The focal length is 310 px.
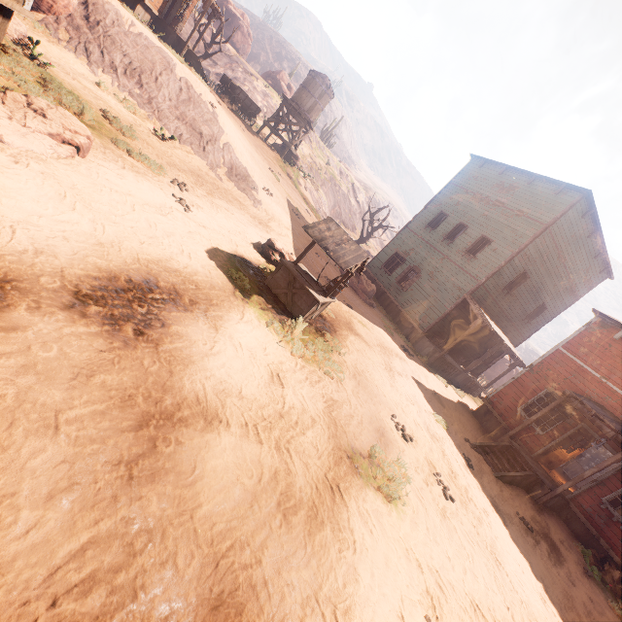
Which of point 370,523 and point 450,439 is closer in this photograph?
point 370,523

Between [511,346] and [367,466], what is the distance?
17165 millimetres

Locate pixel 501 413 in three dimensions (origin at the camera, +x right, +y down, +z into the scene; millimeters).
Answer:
(8866, 4760, 14438)

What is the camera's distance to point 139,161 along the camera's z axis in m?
8.18

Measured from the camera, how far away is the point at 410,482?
561 cm

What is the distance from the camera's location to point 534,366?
14.5m

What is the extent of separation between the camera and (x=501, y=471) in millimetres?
10406

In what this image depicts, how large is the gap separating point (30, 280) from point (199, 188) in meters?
8.17

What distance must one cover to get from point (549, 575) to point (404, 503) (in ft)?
18.5

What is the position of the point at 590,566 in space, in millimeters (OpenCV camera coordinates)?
(8388, 7658, 9336)

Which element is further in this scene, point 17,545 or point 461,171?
point 461,171

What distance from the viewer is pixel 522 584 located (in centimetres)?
600

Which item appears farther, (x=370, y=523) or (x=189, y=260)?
(x=189, y=260)

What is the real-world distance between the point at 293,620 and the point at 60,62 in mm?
14606

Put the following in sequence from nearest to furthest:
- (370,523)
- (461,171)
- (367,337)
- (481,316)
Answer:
(370,523) → (367,337) → (481,316) → (461,171)

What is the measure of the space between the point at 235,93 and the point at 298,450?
26.2 m

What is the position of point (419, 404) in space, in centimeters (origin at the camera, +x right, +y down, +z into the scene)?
(347, 300, 995)

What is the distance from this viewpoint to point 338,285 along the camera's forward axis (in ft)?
26.4

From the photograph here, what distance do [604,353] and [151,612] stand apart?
16917mm

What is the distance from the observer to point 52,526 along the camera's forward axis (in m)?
2.05

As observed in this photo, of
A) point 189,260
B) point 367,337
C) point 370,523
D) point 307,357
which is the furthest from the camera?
point 367,337

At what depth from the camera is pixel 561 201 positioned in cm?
1553

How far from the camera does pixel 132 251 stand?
5.00 meters
